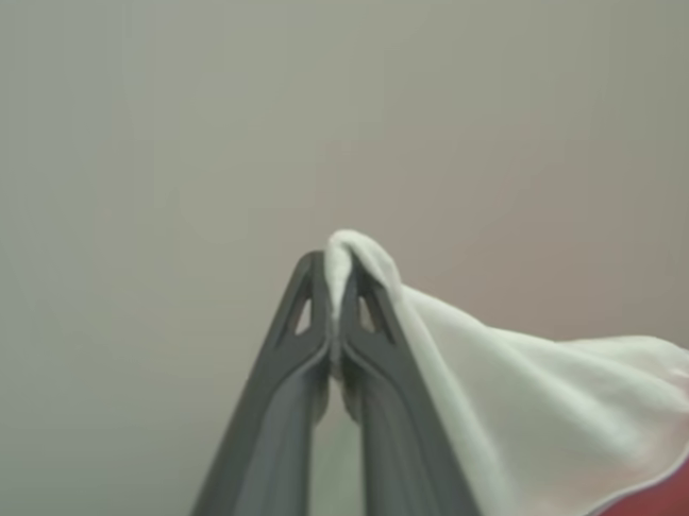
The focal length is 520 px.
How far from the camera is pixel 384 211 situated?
362 millimetres

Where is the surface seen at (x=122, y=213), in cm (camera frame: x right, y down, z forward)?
(-14.7, -2.9, 33.4)

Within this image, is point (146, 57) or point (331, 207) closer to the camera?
point (146, 57)

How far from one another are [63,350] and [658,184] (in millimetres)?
449

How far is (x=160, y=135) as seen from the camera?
0.320 meters

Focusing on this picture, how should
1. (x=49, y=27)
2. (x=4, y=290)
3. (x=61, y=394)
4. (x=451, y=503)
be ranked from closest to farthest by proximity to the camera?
(x=451, y=503), (x=49, y=27), (x=4, y=290), (x=61, y=394)

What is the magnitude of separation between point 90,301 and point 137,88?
0.150m

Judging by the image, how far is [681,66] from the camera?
359 mm

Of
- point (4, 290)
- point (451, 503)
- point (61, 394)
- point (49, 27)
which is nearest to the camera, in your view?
point (451, 503)

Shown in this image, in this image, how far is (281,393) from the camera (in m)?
0.071

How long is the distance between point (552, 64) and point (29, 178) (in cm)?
34.8

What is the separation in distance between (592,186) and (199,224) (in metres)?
0.279

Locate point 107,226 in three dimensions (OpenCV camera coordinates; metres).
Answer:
(-0.157, -0.021, 0.336)

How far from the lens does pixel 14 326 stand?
352 millimetres

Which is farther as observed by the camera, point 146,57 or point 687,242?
point 687,242

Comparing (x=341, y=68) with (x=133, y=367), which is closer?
(x=341, y=68)

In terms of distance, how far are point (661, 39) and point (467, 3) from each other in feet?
0.460

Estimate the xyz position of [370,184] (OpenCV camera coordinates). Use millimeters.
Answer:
(17, -51, 354)

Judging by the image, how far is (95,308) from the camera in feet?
1.165

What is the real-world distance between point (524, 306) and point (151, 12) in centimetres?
33.0

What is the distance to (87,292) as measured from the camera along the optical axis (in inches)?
13.79

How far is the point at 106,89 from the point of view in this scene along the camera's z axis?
1.002 ft

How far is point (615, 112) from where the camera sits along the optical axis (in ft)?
1.191
